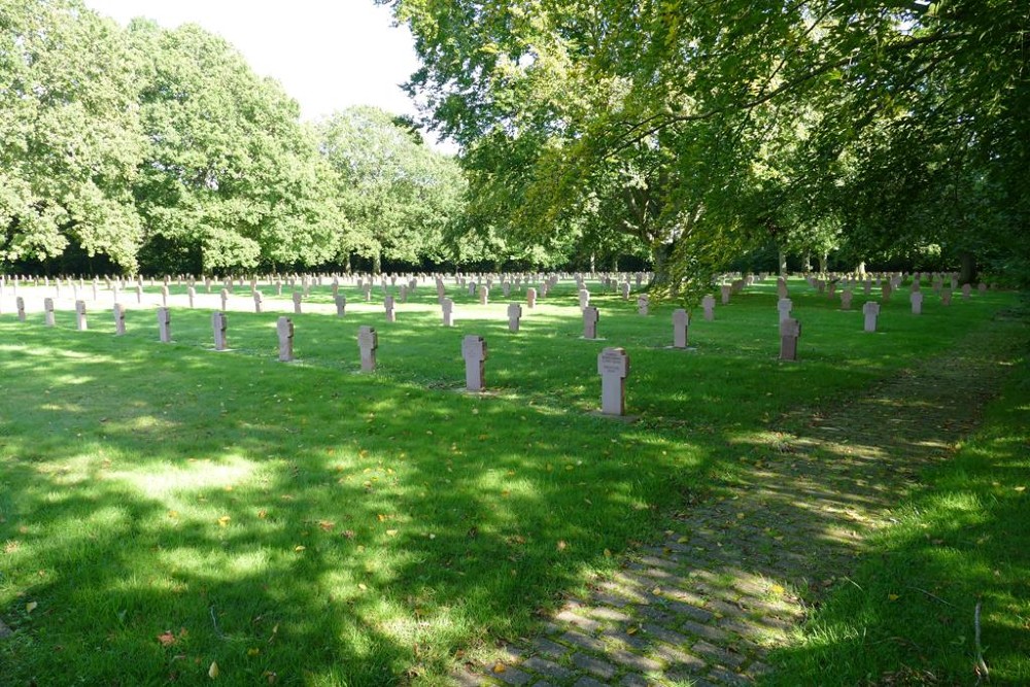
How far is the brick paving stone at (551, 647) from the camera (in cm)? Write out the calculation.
Opposite edges: (536, 650), (568, 648)
Physical size: about 17.2 cm
Size in the image = sqrt((568 - 536)^2 + (650 - 648)^2) = 32 px
Focal length: about 650 px
Distance = focal length * physical size / size in the image = 650 * 17.2 / 32 = 349.4 cm
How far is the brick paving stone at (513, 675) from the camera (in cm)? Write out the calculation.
Opposite edges: (491, 676), (532, 676)
Physical size: about 19.9 cm
Size in the image = 532 - 491 = 41 px
Distance = focal length * physical size / size in the image = 650 * 19.9 / 41 = 315.5 cm
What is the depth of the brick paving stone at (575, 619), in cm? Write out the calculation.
Opposite edges: (556, 616), (601, 624)
Physical size: about 26.0 cm
Size in the image = sqrt((601 - 556)^2 + (624 - 616)^2) = 46 px
Distance = focal length * physical size / size in the image = 650 * 26.0 / 46 = 367.4 cm
